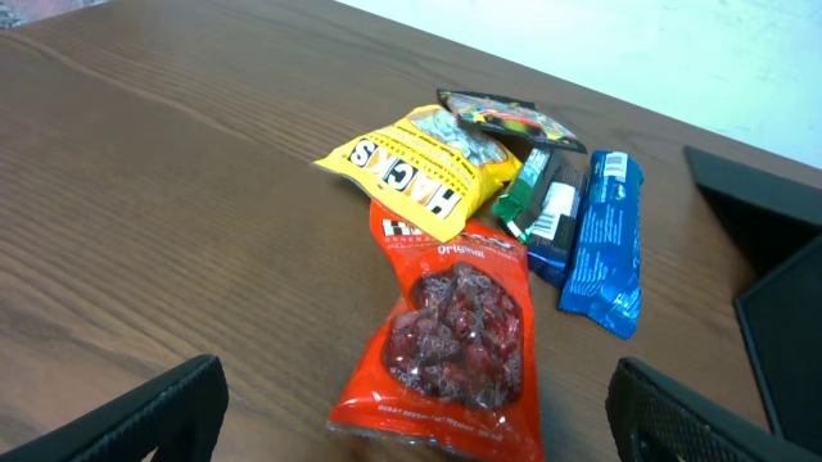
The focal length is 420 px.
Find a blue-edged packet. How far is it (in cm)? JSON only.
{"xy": [600, 293], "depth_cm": 27.5}
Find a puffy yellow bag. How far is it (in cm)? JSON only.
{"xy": [429, 166], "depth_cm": 28.9}
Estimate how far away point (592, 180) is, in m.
0.347
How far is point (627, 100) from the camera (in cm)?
56.9
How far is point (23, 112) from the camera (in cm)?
32.6
